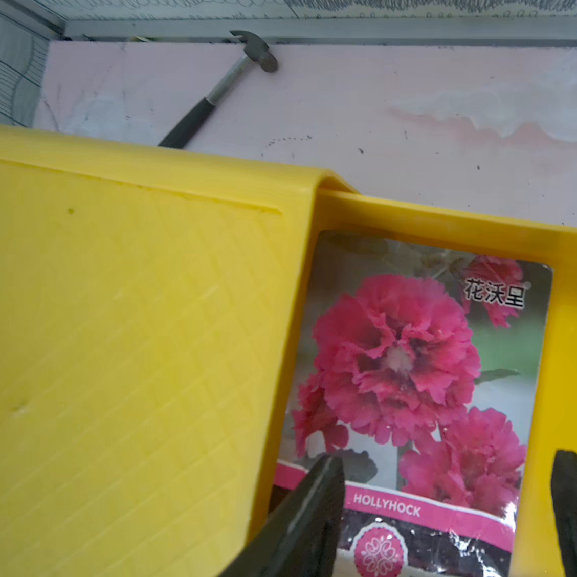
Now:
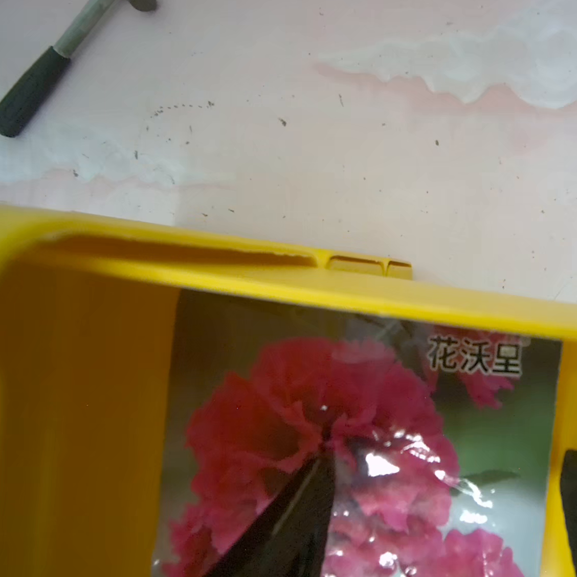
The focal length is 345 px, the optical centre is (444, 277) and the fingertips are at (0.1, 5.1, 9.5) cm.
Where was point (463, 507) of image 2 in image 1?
[481, 391]
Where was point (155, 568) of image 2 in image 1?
[287, 412]
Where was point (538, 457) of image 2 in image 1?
[532, 362]
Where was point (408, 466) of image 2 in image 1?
[448, 362]
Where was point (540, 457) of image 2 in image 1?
[533, 362]
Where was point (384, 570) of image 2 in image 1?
[428, 428]
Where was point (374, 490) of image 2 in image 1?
[425, 375]
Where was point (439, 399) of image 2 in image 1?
[470, 319]
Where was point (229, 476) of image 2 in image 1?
[338, 356]
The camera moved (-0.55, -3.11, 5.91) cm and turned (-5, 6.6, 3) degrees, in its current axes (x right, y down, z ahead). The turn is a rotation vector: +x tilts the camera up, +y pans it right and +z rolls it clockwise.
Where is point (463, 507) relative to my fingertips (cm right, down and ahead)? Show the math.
Match in image 1: (481, 391)
Lens distortion: small
Corrected for the turn = (481, 391) rotated by (5, -6.6, -3) degrees = (446, 357)
Disparity in y = 357 - 507 = -150 px
Pixels from centre = 357 - 277 = 80 px
Depth = (focal length * move down - pixels from centre * move ahead) / disparity = (345 * (-3.11) - 80 * 5.91) / (-150) = (-1072.95 - 472.8) / (-150) = -1545.75 / (-150) = 10.3 cm
Right of the camera ≈ 0.6 cm
Down from the camera ≈ 6.4 cm
Offset = (right, down, depth) - fingertips = (0.6, 6.4, 10.3) - (0.1, 5.1, 9.5) = (0.5, 1.3, 0.8) cm
Between the fingers? maybe
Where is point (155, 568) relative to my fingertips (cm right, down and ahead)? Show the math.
Match in image 1: (287, 412)
Lens distortion: small
Corrected for the turn = (287, 412) rotated by (5, -6.6, -3) degrees = (249, 394)
Disparity in y = 394 - 568 = -174 px
Pixels from centre = 394 - 277 = 117 px
Depth = (focal length * move down - pixels from centre * move ahead) / disparity = (345 * (-3.11) - 117 * 5.91) / (-174) = (-1072.95 - 691.47) / (-174) = -1764.42 / (-174) = 10.1 cm
Right of the camera ≈ -8.5 cm
Down from the camera ≈ 8.0 cm
Offset = (right, down, depth) - fingertips = (-8.5, 8.0, 10.1) - (0.1, 5.1, 9.5) = (-8.6, 2.9, 0.6) cm
Between the fingers? no
